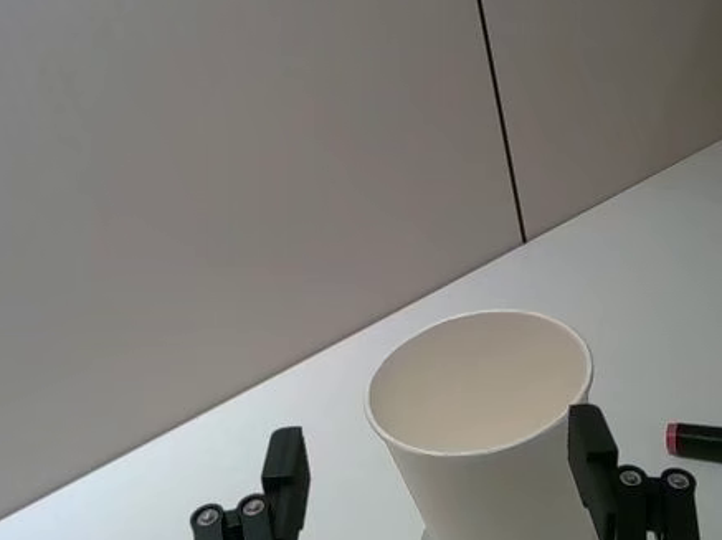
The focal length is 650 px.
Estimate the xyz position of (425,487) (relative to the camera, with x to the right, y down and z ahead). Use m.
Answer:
(0.023, 0.076, 0.232)

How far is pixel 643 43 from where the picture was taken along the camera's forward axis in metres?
0.560

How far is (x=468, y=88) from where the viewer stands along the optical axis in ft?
1.629

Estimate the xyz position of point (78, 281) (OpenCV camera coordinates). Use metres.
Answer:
(-0.174, 0.006, 0.417)

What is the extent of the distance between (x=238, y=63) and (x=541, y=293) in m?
0.272

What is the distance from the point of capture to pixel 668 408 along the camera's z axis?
35.1 cm

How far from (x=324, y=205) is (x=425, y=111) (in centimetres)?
10.5

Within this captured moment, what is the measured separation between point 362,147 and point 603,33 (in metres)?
0.247

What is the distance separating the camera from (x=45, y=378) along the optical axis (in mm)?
427

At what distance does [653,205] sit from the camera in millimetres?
564

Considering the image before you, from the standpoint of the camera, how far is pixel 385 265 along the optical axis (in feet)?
1.689

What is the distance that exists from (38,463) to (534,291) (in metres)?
0.359

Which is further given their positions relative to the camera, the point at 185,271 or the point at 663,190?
the point at 663,190

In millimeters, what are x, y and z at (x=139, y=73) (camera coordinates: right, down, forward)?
(-132, -118, 392)

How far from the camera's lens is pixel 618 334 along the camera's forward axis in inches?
16.49

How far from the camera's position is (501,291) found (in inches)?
19.87

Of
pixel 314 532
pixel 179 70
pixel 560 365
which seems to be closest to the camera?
pixel 560 365

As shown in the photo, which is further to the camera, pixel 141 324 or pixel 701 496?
pixel 141 324

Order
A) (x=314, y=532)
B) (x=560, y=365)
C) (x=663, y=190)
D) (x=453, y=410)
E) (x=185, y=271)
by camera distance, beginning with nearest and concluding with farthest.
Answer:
1. (x=560, y=365)
2. (x=453, y=410)
3. (x=314, y=532)
4. (x=185, y=271)
5. (x=663, y=190)

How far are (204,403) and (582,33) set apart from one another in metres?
0.422

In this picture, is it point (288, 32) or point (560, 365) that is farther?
point (288, 32)

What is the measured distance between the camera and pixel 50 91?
37.5 centimetres

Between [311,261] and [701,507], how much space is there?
29.5cm
